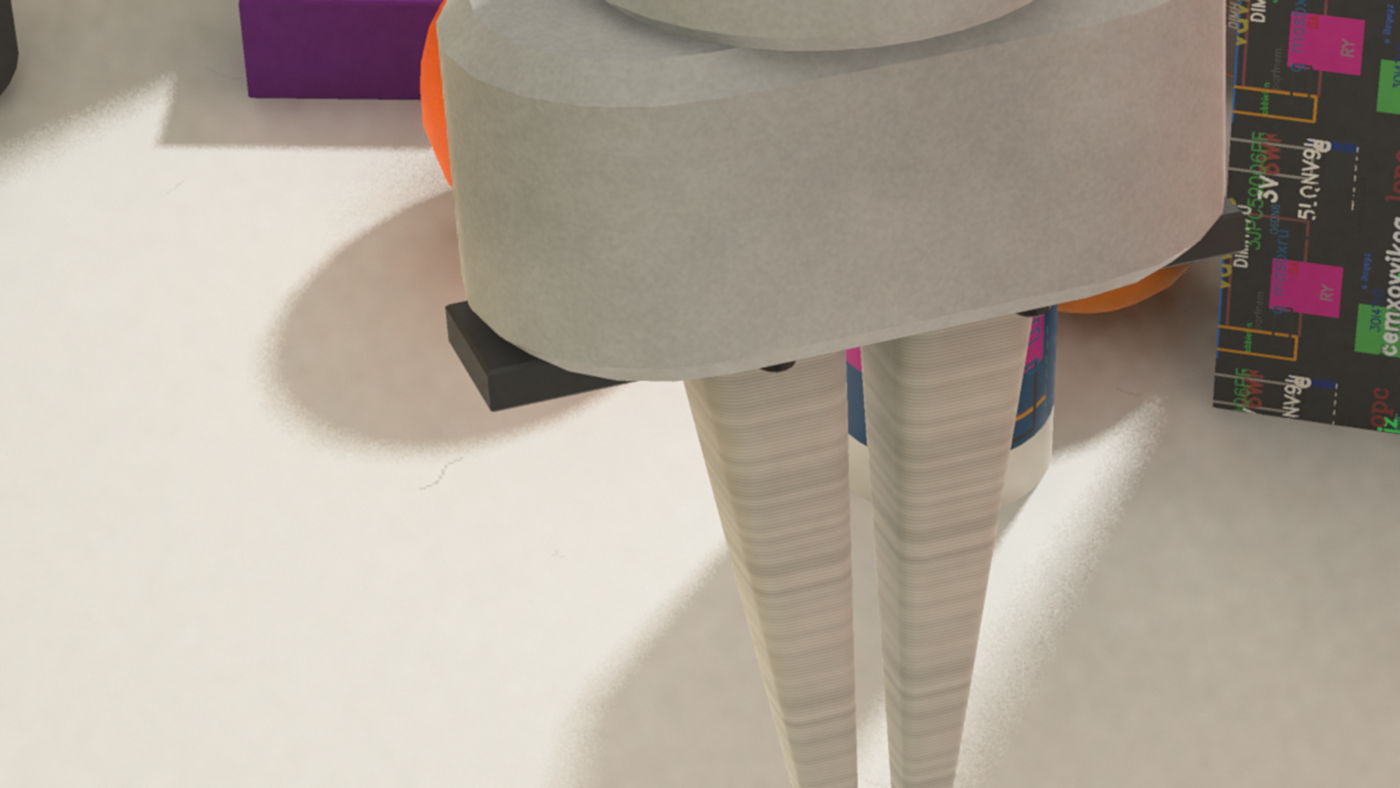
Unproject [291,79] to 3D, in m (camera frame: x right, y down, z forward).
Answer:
(-0.100, -0.077, 1.030)

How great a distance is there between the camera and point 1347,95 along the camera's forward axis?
2.852ft

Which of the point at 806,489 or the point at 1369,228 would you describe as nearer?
the point at 806,489

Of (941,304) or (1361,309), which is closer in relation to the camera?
(941,304)

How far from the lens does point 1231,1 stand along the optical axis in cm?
100.7

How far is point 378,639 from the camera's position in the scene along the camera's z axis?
2.868 feet

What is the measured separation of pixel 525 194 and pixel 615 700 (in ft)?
1.200

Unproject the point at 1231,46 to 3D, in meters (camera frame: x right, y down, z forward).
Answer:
(0.129, -0.084, 1.014)

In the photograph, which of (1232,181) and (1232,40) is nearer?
(1232,181)

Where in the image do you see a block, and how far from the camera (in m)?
(335, 48), 1.023 m

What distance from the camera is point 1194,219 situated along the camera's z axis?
526 millimetres

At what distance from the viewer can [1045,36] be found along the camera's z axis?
50.1cm

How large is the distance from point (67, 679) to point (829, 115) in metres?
0.408

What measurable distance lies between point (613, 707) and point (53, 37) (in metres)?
0.293

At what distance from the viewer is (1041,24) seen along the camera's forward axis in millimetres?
501

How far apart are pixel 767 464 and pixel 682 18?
0.234 feet

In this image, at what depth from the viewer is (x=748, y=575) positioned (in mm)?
551

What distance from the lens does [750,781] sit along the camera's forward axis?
0.838 metres
